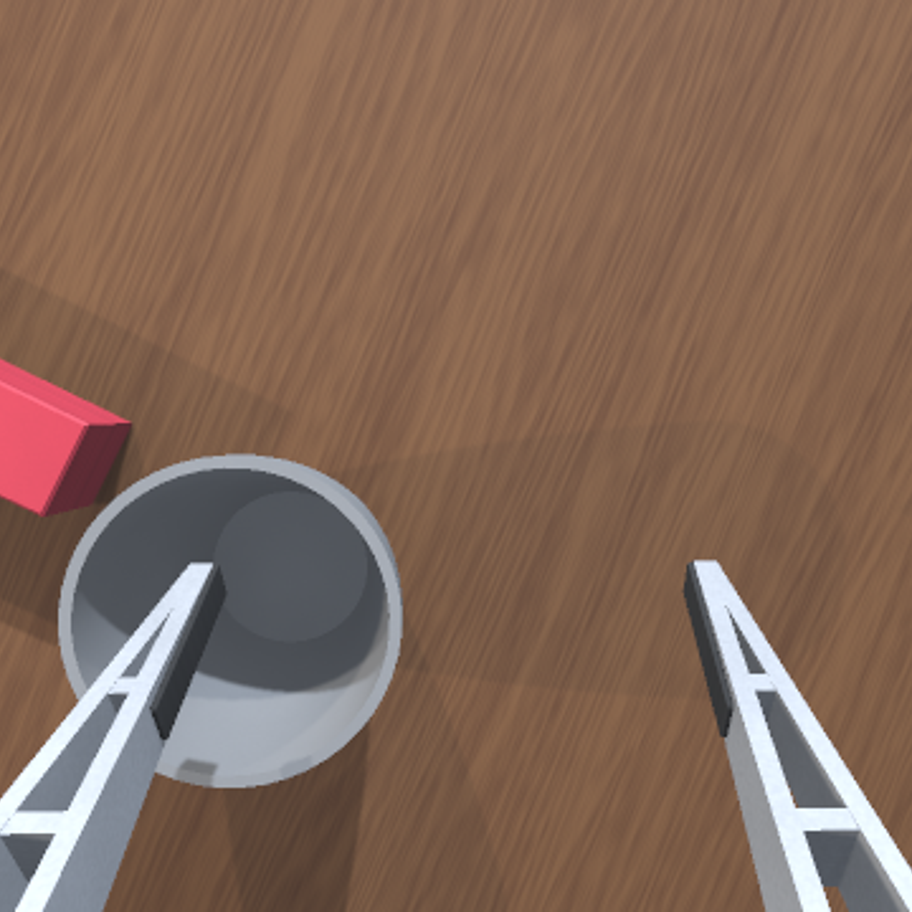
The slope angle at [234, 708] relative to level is 81 degrees.
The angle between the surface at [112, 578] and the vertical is 6 degrees.
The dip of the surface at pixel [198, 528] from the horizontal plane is 76 degrees.
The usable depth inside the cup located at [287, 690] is 2.6 in.
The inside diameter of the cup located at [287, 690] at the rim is 2.6 in.
